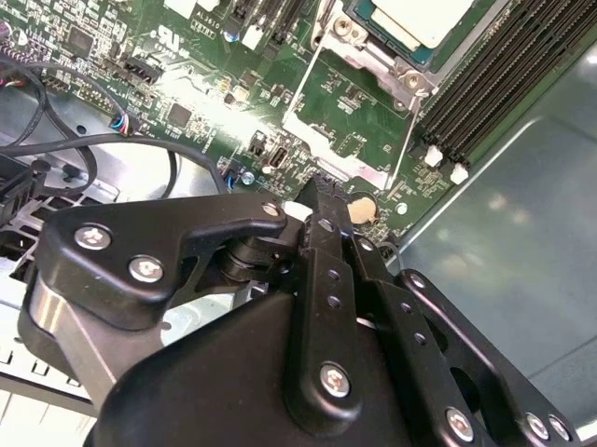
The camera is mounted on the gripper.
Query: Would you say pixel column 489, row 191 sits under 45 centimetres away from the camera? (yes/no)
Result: Yes.
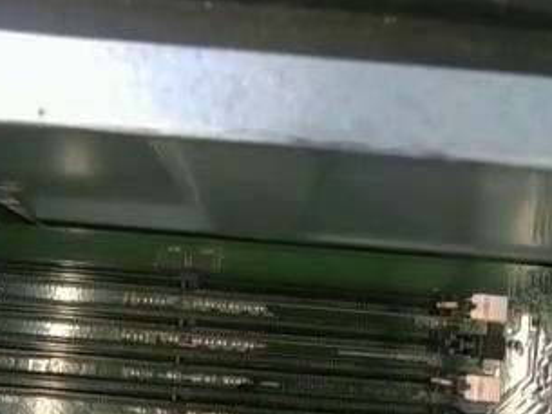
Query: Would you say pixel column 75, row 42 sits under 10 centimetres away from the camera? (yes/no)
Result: Yes.
